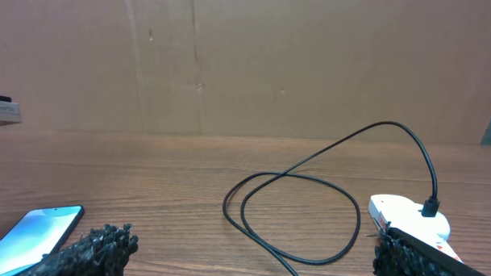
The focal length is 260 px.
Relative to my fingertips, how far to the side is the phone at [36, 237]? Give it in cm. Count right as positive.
-27.5

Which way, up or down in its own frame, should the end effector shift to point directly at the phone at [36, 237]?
down

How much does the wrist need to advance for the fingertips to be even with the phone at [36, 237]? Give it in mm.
173

